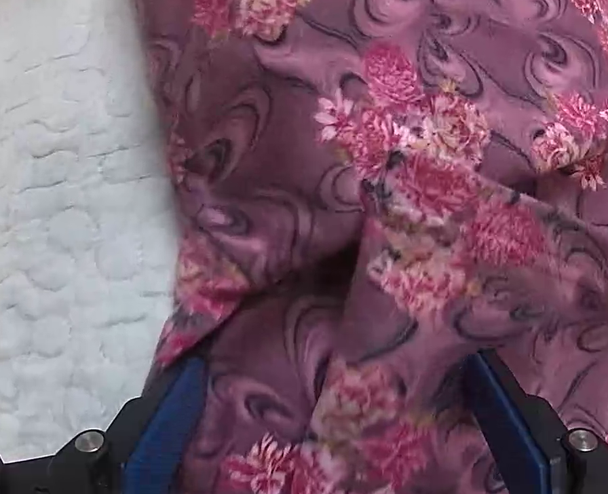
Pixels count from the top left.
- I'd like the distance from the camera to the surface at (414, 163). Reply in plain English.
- The surface at (414, 163) is at a depth of 10.8 cm.
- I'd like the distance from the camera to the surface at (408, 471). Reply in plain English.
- The surface at (408, 471) is at a depth of 10.8 cm.
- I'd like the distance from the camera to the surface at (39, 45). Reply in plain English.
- The surface at (39, 45) is at a depth of 16.3 cm.
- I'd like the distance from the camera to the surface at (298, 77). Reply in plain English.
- The surface at (298, 77) is at a depth of 11.9 cm.
